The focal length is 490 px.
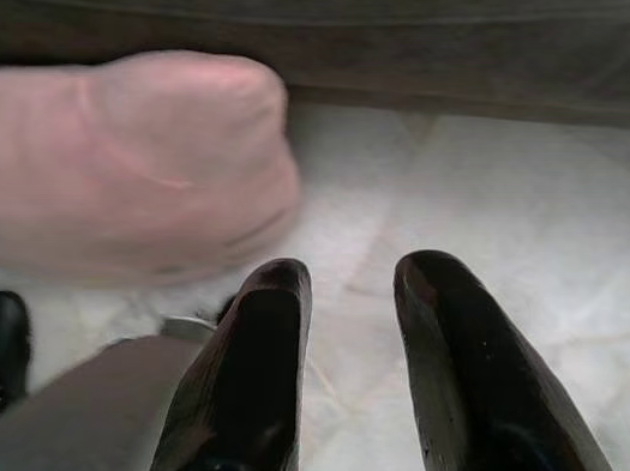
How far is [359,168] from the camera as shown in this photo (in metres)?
0.65

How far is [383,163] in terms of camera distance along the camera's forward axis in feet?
2.15

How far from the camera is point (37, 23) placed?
0.30m

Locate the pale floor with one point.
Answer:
(507, 198)

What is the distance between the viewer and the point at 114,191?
0.37 m

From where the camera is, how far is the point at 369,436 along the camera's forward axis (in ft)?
2.10

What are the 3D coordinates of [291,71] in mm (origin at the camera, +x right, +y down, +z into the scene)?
(-17, -118, 347)

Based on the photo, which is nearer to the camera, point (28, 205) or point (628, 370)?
point (28, 205)

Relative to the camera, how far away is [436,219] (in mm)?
654

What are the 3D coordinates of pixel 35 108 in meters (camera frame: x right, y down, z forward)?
(-0.199, -0.091, 0.344)

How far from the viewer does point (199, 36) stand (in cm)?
30.7

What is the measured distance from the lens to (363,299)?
2.119 feet

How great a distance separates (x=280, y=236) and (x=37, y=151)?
260 millimetres

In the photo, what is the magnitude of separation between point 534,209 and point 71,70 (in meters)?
0.58

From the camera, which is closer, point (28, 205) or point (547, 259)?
point (28, 205)

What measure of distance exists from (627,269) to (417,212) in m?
0.30

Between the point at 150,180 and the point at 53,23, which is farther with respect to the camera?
the point at 150,180

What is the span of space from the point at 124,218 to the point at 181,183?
6.0cm
